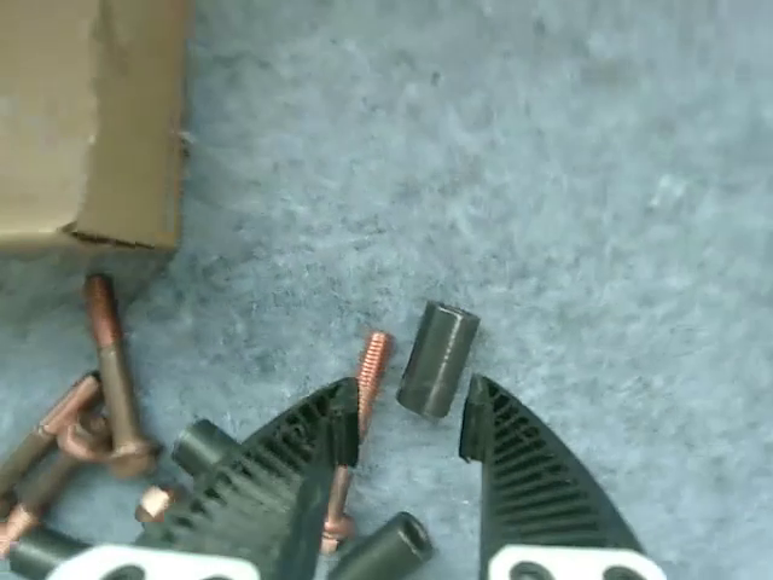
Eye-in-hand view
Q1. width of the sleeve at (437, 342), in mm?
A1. 17 mm

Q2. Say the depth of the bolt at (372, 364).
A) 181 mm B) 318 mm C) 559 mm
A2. A

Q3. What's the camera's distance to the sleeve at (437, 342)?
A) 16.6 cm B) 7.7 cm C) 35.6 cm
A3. A

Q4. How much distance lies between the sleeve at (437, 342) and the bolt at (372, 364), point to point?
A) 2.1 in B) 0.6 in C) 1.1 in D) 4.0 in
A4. C

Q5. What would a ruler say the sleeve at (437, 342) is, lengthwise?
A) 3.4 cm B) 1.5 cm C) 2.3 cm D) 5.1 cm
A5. A

